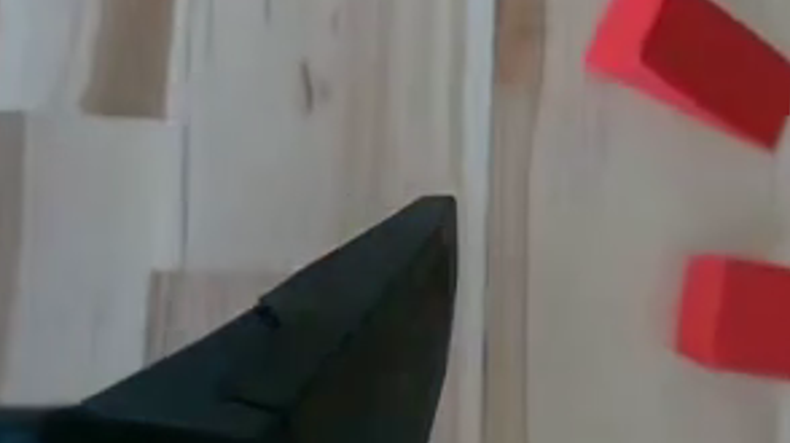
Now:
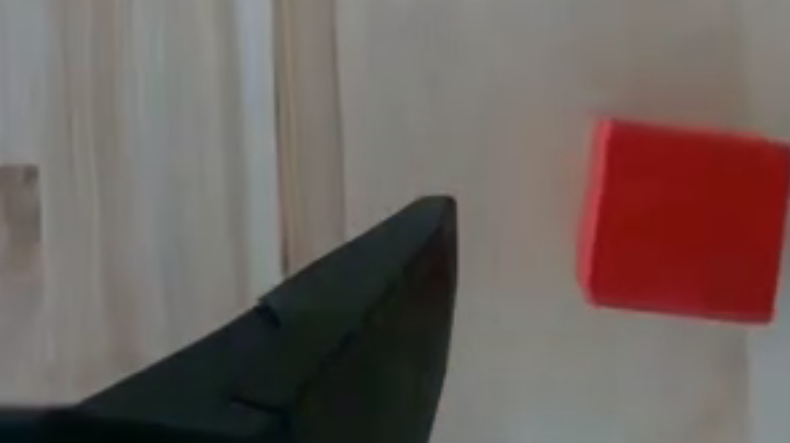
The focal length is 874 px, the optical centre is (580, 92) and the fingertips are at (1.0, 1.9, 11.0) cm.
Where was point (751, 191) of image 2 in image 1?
out of view
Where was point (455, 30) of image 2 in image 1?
[604, 199]
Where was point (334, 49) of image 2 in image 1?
[526, 209]
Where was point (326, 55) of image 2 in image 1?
[521, 212]
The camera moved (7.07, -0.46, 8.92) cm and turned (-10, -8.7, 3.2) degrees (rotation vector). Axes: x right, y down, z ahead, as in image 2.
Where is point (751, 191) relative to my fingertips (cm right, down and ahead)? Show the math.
Same point in image 1: out of view, so can't triangulate
Depth ≈ 14.3 cm
Right of the camera = (x − centre x) × depth / focal length = (751 − 580) × 14.3 / 874 = 2.8 cm
Down from the camera = (y − centre y) × depth / focal length = (191 − 92) × 14.3 / 874 = 1.6 cm
Offset = (right, down, depth) − fingertips = (2.8, 1.6, 14.3) − (1.0, 1.9, 11.0) = (1.8, -0.3, 3.3) cm
Between the fingers? no
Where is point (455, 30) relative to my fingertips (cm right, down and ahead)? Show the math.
Same point in image 1: (604, 199)
Lens distortion: small
Corrected for the turn = (604, 199) rotated by (10, 8.7, -3.2) degrees = (740, 41)
Shift in x = 740 − 455 = 285 px
Pixels from centre = 740 − 580 = 160 px
Depth = (focal length × move right − pixels from centre × move ahead) / shift = (874 × 7.07 − 160 × 8.92) / 285 = (6179.18 − 1427.2) / 285 = 4751.98 / 285 = 16.7 cm
Right of the camera = (x − centre x) × depth / focal length = (455 − 580) × 16.7 / 874 = -2.4 cm
Down from the camera = (y − centre y) × depth / focal length = (30 − 92) × 16.7 / 874 = -1.2 cm
Offset = (right, down, depth) − fingertips = (-2.4, -1.2, 16.7) − (1.0, 1.9, 11.0) = (-3.4, -3.1, 5.7) cm
Between the fingers? no
